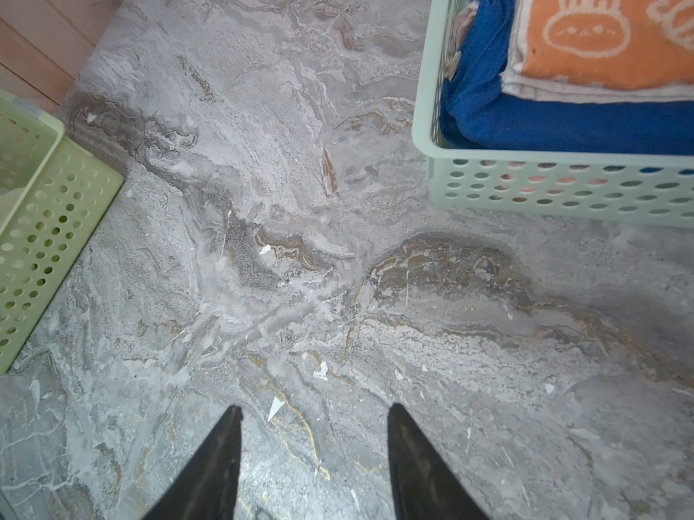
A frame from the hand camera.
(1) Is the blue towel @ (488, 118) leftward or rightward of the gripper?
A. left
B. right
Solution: B. right
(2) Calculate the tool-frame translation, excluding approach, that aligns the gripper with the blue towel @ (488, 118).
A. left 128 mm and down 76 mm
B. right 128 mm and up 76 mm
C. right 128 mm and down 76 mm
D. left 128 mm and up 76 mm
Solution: B. right 128 mm and up 76 mm
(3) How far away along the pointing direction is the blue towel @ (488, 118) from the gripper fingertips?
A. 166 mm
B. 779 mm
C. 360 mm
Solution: A. 166 mm
